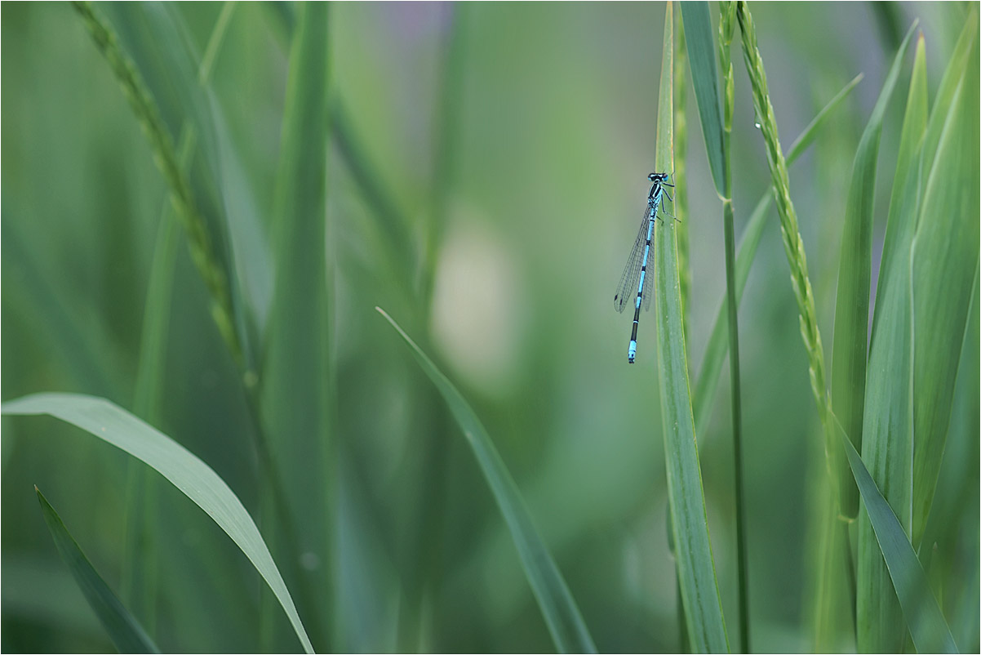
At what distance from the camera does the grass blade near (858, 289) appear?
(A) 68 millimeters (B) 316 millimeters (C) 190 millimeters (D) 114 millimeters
(D)
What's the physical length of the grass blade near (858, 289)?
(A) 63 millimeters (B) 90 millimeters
(B)
